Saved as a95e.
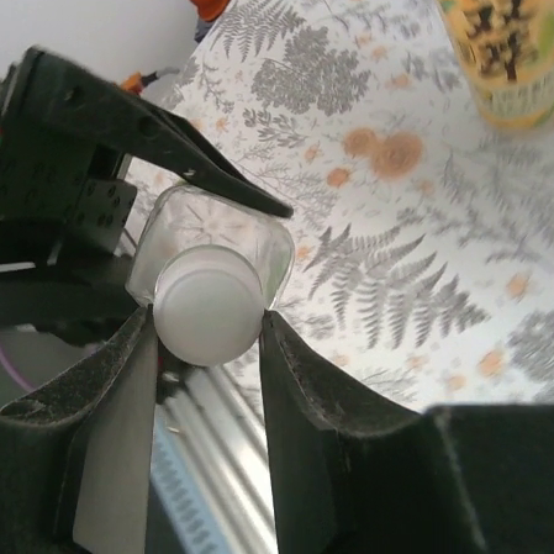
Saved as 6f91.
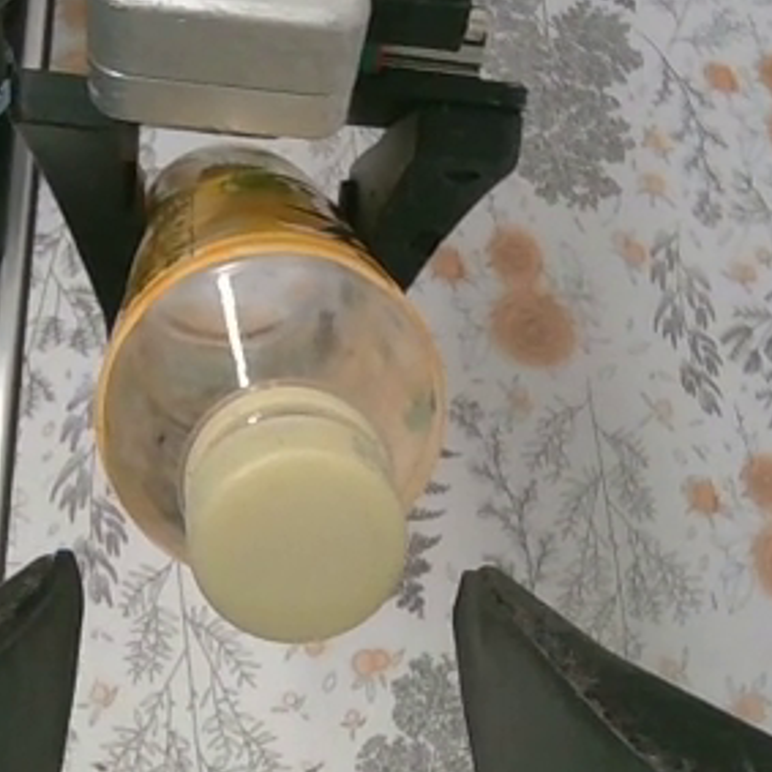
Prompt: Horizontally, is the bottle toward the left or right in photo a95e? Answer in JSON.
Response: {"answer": "right"}

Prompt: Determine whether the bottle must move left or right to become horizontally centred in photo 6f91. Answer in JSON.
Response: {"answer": "right"}

